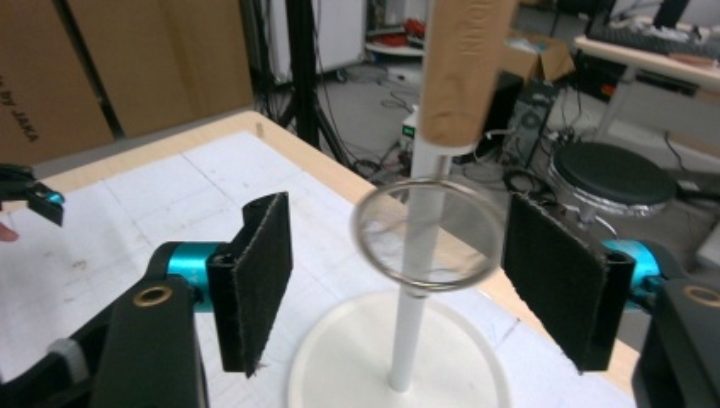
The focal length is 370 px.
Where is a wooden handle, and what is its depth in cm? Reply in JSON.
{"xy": [469, 26], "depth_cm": 13.4}
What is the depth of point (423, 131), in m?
0.169
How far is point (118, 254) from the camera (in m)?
0.477
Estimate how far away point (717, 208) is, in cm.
164.7
